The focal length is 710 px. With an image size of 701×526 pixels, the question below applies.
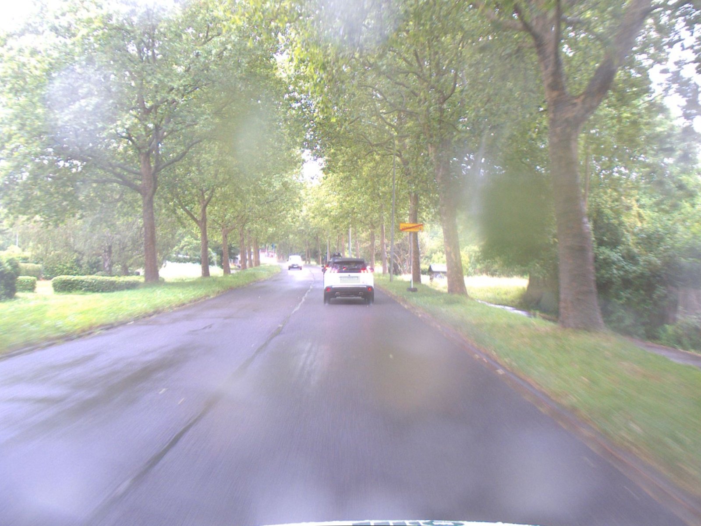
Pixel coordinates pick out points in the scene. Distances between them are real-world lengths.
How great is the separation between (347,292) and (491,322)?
927 cm

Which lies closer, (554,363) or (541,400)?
(541,400)

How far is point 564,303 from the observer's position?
13991 mm

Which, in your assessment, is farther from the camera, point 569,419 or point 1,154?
point 1,154

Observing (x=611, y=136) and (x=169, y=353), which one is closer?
(x=169, y=353)

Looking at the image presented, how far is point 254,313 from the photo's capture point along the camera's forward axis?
2009cm

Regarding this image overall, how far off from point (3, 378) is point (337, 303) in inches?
596

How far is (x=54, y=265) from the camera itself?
60189mm

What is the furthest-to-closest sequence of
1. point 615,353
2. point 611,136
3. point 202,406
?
point 611,136
point 615,353
point 202,406

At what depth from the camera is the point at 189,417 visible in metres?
6.96

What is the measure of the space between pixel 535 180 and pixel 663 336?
21.8 ft

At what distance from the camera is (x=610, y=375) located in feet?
27.2

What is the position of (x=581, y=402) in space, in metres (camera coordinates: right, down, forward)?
(2.36, 1.35, 7.14)

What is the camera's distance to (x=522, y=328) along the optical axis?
546 inches

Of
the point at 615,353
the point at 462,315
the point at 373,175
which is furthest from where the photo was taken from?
the point at 373,175

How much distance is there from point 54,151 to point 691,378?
29.6 metres

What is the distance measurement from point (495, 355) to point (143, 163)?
2805 cm

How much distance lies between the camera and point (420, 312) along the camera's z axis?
20.0m

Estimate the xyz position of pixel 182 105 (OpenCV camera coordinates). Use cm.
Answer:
(-807, -724, 3433)

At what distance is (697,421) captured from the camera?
19.4 feet

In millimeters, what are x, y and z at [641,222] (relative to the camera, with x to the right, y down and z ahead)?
(11951, -1574, 28709)

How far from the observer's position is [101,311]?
1759cm

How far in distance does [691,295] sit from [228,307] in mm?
14778
